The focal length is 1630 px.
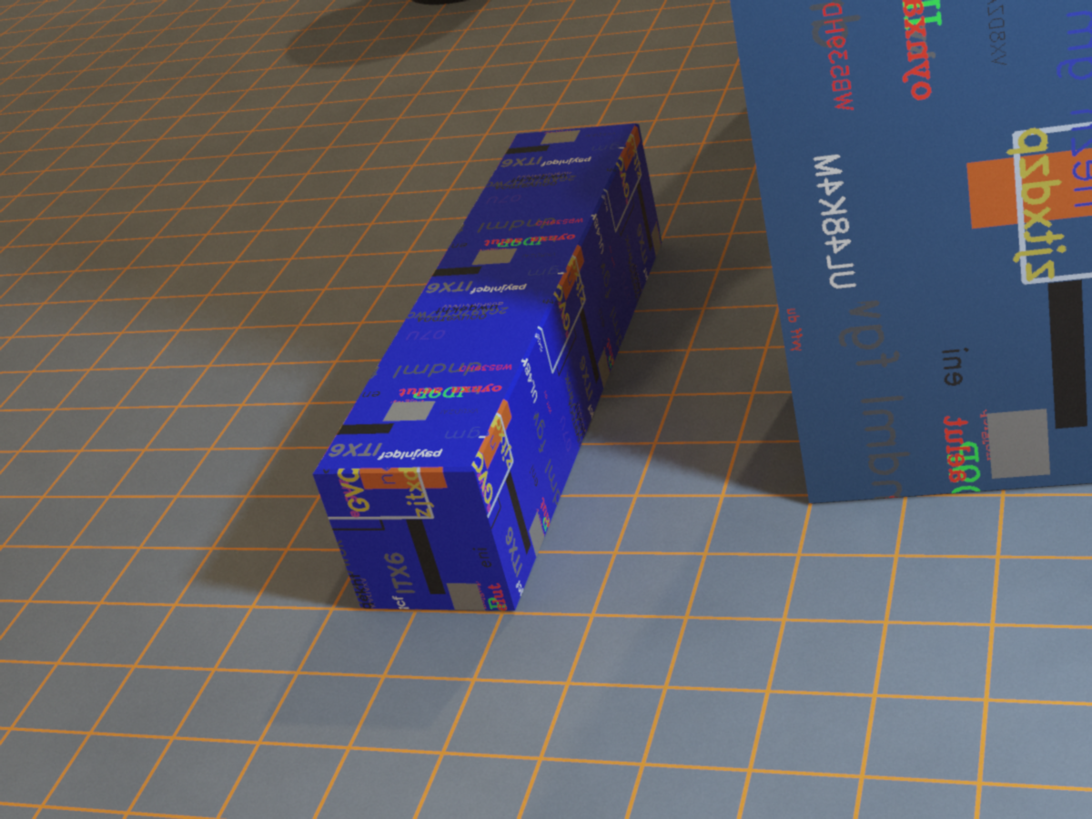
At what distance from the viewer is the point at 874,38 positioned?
319 millimetres

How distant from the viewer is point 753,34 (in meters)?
0.322

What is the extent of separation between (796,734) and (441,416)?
0.357 feet

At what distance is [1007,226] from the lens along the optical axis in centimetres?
33.7

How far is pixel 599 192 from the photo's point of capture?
17.88 inches

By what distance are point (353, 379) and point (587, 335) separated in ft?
0.273

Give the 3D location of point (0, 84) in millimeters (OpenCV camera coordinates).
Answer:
(-264, -157, 789)

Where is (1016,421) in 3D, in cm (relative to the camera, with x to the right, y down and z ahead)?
(10.5, 0.3, 36.4)

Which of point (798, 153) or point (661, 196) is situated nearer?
point (798, 153)

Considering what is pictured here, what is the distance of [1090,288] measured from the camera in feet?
1.124

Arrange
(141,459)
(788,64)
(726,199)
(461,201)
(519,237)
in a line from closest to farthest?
(788,64)
(519,237)
(141,459)
(726,199)
(461,201)

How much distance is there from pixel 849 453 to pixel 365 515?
112 millimetres

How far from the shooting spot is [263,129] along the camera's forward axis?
26.17 inches

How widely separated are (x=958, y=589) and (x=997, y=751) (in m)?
0.048

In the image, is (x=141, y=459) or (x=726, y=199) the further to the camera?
(x=726, y=199)

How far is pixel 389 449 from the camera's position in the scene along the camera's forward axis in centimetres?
36.8

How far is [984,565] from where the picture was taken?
0.357 meters
